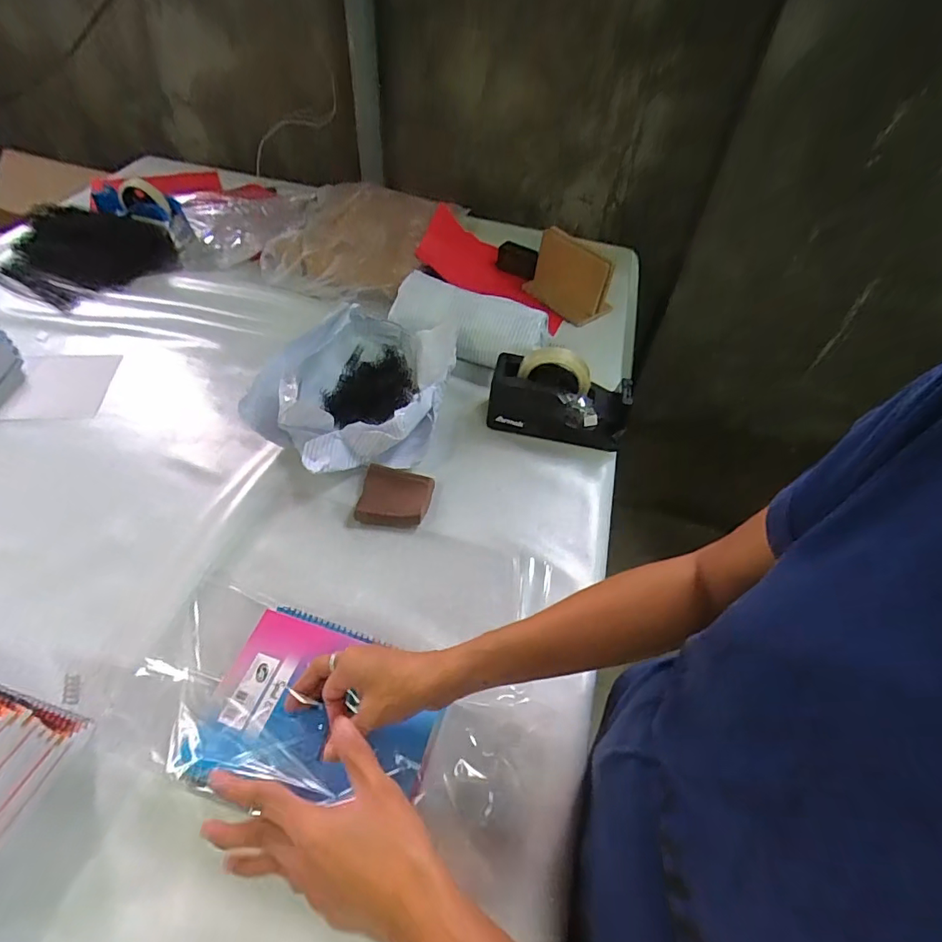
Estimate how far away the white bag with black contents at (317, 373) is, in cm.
71.7
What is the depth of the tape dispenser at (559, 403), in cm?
71.8
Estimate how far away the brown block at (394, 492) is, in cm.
64.8
